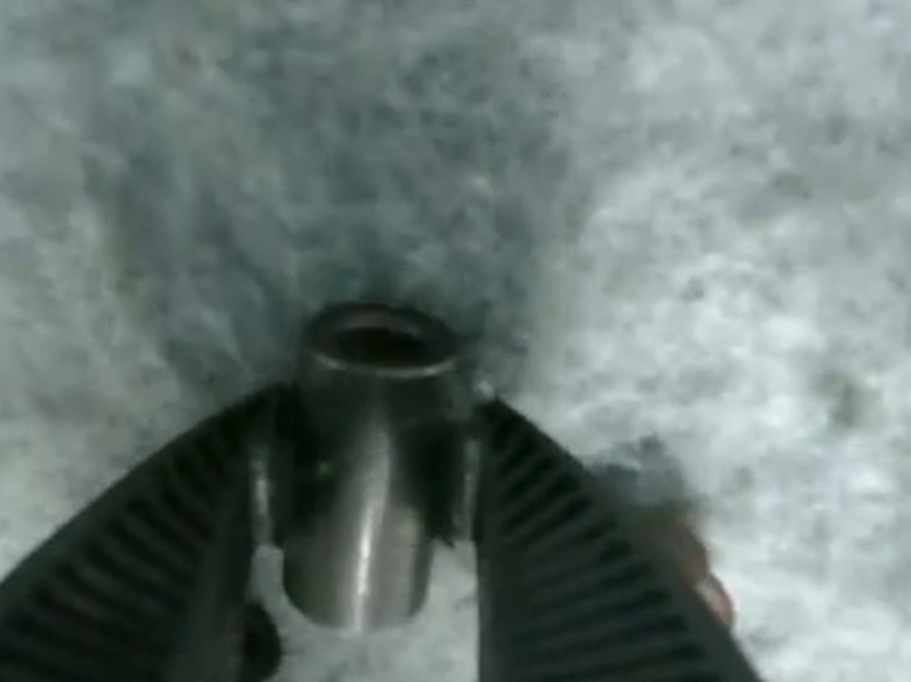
| max dimension of the dark metal sleeve at [359, 509] (meters) | 0.04 |
| the dark metal sleeve at [359, 509] distance to camera (meters) | 0.11 |
| the dark metal sleeve at [359, 509] grasp width (meters) | 0.02 |
